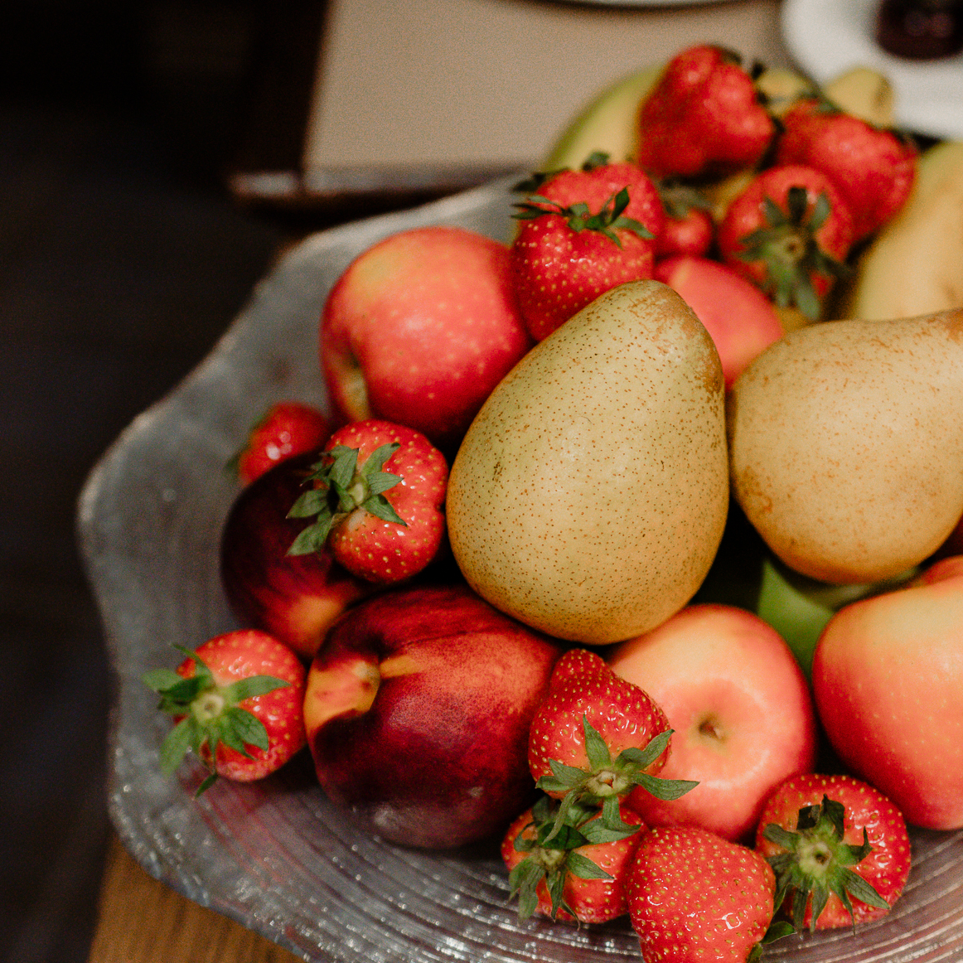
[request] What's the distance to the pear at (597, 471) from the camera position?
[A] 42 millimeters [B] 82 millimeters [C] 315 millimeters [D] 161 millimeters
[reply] [C] 315 millimeters
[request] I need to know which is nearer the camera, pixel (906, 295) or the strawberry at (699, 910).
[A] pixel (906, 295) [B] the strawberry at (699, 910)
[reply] [B] the strawberry at (699, 910)
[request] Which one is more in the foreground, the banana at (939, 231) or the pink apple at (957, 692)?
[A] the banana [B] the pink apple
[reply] [B] the pink apple
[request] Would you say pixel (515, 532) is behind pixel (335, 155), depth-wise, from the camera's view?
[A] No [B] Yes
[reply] [A] No
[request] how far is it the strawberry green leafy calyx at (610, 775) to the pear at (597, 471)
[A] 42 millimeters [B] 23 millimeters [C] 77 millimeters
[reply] [C] 77 millimeters
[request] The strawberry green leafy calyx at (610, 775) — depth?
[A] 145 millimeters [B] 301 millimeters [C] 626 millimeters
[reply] [B] 301 millimeters
